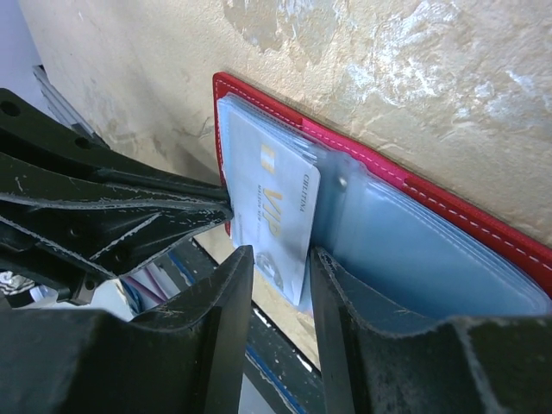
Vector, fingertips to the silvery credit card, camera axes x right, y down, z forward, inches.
(-0.1, -1.2, -0.4)
